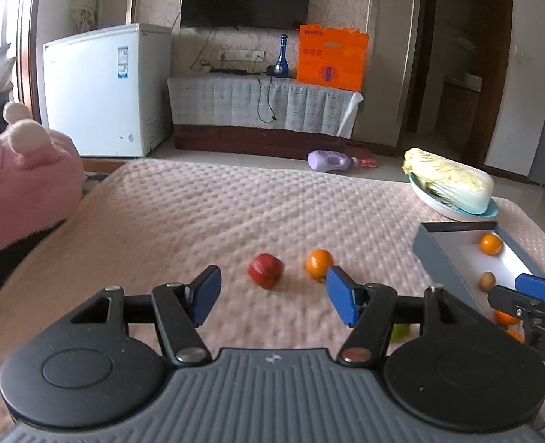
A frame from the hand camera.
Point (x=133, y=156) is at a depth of 1.62m.
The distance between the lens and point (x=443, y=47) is 2.48m.
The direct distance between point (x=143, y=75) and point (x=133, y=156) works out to 0.52m.
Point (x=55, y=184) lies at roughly 0.28m from the camera.
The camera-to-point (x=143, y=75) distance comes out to 1.39m.
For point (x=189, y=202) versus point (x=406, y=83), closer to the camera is point (x=189, y=202).
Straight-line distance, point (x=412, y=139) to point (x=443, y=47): 1.41m.
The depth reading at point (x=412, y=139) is 2.66m.
